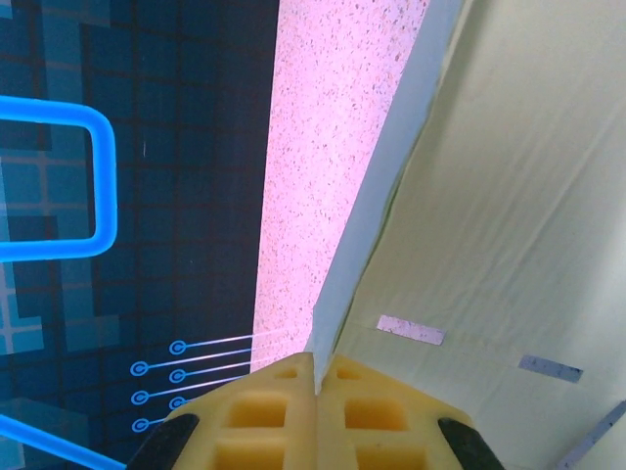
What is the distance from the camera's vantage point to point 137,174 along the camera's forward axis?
343 millimetres

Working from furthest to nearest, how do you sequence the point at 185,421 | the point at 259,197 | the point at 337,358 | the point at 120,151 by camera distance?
the point at 259,197, the point at 120,151, the point at 337,358, the point at 185,421

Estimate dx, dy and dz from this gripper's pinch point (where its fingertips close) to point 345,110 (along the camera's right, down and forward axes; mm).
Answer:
(22, -122, 175)

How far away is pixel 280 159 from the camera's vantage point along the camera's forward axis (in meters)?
0.365

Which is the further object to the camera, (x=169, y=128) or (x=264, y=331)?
(x=264, y=331)

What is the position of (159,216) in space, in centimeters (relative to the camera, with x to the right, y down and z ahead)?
(-14.7, -1.7, 36.4)

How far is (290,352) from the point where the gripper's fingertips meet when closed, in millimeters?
284

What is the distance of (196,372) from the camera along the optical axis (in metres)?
0.433

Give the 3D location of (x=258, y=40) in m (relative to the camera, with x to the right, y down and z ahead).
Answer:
(-0.051, -0.183, 0.357)

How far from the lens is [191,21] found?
327 millimetres

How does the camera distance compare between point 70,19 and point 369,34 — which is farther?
point 70,19

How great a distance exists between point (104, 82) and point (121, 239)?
0.137m

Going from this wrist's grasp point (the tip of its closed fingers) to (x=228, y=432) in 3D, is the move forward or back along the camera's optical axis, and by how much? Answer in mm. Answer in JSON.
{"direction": "back", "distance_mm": 34}

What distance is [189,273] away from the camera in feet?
1.293

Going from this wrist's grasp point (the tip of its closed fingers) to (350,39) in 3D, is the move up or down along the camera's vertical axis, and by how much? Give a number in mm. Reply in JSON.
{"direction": "up", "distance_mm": 168}

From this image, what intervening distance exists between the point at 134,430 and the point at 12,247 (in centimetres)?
23.7

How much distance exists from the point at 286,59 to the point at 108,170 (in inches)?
7.37

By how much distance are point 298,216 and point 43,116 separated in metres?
0.220

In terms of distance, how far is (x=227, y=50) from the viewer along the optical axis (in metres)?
0.347

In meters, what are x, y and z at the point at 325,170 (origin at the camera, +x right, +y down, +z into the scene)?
(0.010, -0.049, 0.296)

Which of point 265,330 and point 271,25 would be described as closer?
point 271,25

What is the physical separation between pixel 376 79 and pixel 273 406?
0.710ft

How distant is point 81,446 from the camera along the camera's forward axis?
0.396 m

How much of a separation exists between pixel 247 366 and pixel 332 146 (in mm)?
303

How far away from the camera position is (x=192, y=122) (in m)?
0.352

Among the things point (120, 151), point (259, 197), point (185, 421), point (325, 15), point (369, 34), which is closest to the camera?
point (185, 421)

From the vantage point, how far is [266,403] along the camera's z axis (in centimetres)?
7.1
